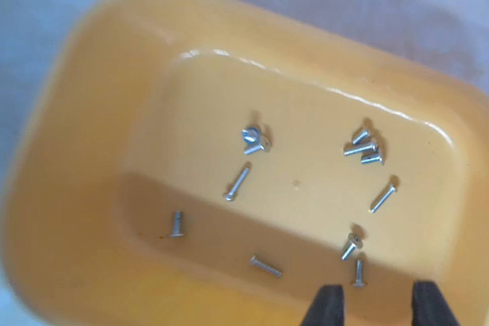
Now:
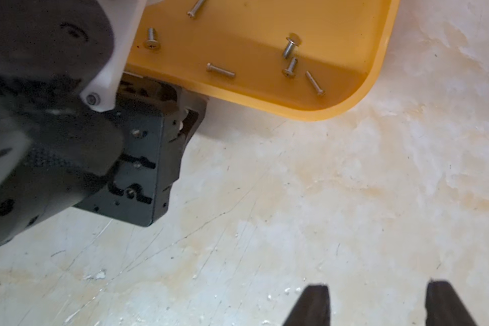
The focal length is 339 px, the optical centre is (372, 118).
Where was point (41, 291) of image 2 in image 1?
out of view
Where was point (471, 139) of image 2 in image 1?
out of view
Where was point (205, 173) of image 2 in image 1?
out of view
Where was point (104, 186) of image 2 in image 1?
moved
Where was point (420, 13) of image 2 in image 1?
out of view
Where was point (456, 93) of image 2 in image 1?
out of view
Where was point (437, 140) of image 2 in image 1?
out of view
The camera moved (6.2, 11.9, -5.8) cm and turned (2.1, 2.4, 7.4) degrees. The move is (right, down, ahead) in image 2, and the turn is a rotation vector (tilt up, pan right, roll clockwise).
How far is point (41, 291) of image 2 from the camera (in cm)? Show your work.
Same point in image 1: out of view, so can't triangulate
Depth: about 25.0 cm
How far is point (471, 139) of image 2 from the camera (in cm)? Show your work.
Same point in image 1: out of view, so can't triangulate
Depth: about 29.1 cm
